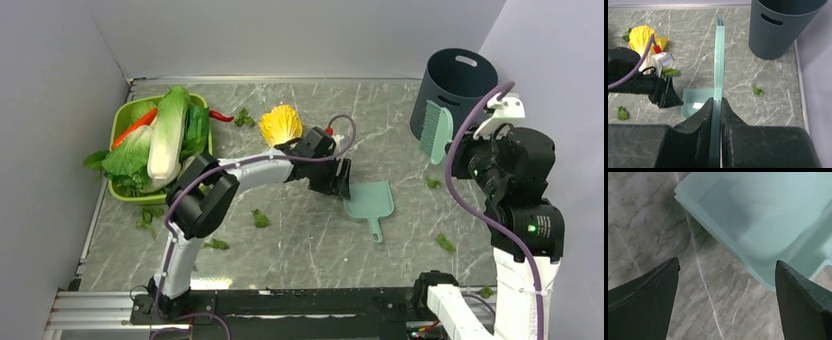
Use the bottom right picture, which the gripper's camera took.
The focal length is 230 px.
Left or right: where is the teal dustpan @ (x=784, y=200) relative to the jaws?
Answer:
right
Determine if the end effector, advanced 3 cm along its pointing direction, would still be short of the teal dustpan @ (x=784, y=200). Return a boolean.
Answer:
true
